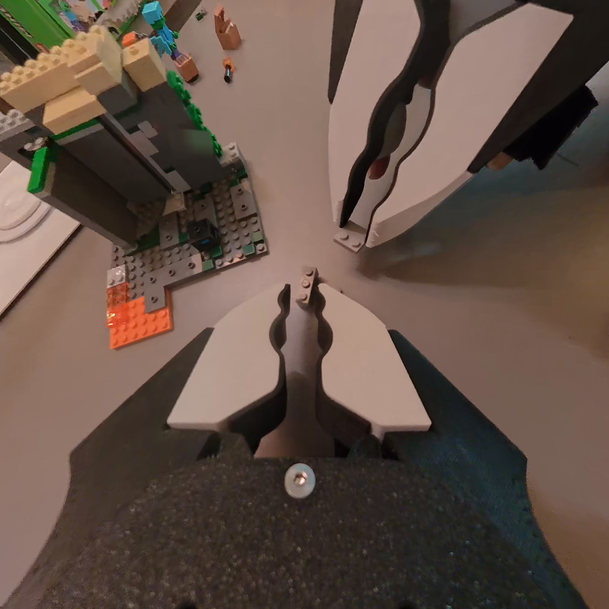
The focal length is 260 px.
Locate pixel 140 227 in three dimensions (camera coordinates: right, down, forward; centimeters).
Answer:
(-13.0, -6.1, 20.3)

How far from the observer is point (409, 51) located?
0.09 meters

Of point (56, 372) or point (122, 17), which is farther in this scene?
point (122, 17)

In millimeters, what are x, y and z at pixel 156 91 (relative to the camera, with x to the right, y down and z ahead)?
(-85, -123, 148)

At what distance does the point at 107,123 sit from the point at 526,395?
276 millimetres

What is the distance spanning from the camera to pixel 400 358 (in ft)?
0.27

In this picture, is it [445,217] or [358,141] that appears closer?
[358,141]

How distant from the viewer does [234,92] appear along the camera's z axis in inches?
9.73

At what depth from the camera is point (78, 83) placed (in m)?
0.14

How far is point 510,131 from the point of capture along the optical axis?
0.09 meters

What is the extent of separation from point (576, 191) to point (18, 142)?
0.33 meters

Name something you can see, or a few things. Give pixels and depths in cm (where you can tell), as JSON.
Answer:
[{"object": "white tray", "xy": [19, 224], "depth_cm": 24.2}, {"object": "turquoise minifigure", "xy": [163, 36], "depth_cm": 25.9}, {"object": "lego build", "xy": [184, 237]}]

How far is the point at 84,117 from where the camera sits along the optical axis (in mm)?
136

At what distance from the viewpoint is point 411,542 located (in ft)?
0.14

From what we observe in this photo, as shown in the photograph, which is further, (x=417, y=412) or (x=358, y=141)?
(x=358, y=141)

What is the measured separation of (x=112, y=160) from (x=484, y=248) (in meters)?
0.25

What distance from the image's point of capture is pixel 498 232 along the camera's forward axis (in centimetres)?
15.1

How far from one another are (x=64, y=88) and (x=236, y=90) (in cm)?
15.8
